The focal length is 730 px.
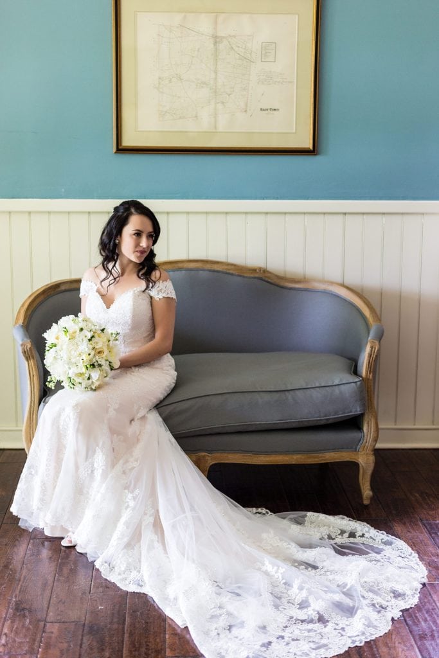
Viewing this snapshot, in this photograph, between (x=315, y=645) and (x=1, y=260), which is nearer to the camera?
(x=315, y=645)

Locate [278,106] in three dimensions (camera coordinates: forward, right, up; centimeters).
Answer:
(368, 30, 111)

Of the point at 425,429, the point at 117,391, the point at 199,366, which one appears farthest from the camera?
the point at 425,429

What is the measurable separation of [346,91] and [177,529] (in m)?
2.35

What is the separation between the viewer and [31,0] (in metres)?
3.55

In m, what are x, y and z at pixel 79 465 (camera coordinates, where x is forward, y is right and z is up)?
(2.61, -0.50, -0.49)

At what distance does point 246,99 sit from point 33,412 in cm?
185

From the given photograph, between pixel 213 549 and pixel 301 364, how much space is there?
1.06 m

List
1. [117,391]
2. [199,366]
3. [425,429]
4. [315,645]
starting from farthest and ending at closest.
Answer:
[425,429], [199,366], [117,391], [315,645]

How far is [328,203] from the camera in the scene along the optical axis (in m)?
3.74

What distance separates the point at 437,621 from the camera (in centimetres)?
227

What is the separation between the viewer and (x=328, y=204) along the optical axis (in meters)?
3.74

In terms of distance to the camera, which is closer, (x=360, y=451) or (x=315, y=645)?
(x=315, y=645)

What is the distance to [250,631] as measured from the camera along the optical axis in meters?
2.14

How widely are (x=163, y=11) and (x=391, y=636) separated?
2.92 m

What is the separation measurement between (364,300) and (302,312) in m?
0.31

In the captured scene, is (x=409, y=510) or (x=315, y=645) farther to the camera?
(x=409, y=510)

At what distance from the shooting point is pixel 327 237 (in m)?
3.79

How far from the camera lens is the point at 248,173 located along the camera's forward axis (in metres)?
3.73

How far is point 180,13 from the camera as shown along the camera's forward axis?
357 cm

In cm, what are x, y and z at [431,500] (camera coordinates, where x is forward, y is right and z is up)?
(321, 93, -75)

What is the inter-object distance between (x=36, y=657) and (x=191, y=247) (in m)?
2.19

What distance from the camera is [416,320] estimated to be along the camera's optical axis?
3.88m
